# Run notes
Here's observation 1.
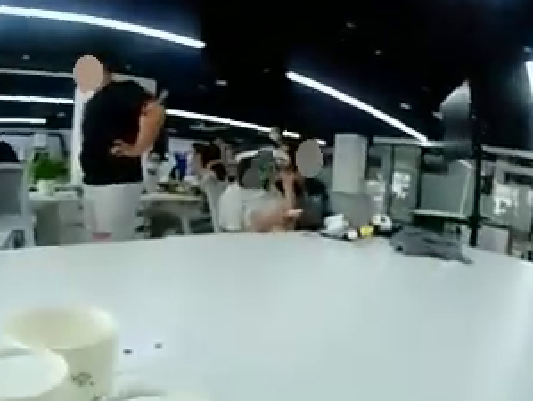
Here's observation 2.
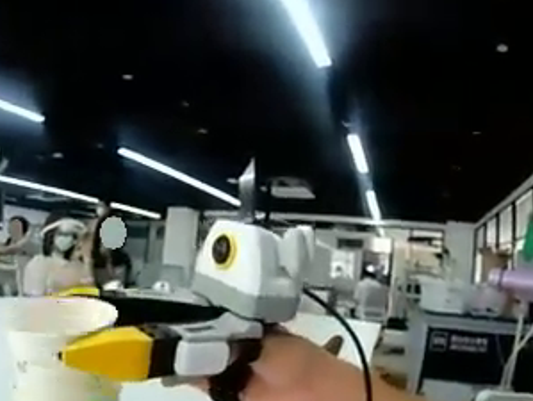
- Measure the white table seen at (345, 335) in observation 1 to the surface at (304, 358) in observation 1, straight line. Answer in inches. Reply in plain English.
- I get 3.8 inches.
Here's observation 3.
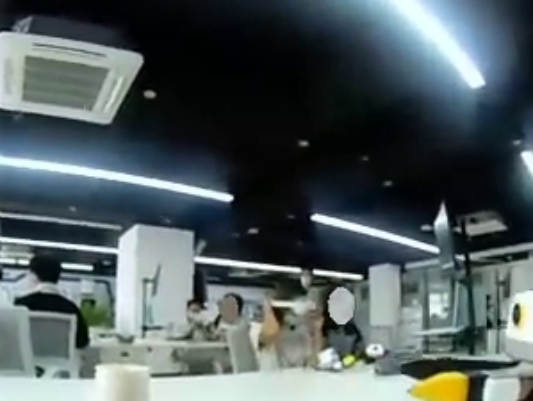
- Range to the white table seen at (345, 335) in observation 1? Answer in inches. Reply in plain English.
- Somewhere near 17.5 inches.
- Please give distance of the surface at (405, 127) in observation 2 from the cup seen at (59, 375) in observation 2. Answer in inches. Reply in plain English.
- approx 169.2 inches
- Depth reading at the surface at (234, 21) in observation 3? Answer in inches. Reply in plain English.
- About 91.2 inches.
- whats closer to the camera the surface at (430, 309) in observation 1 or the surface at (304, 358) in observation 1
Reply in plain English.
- The surface at (304, 358) in observation 1 is closer to the camera.
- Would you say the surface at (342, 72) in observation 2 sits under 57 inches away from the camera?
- no
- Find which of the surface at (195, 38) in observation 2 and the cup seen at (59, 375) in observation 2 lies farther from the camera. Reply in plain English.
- The surface at (195, 38) in observation 2 lies farther out.
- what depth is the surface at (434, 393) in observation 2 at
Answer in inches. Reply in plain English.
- Estimated at 92.7 inches.
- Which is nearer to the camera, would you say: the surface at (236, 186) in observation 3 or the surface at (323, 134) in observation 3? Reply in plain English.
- The surface at (323, 134) in observation 3, it seems.
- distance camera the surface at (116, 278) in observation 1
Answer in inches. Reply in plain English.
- Approximately 23.1 inches.
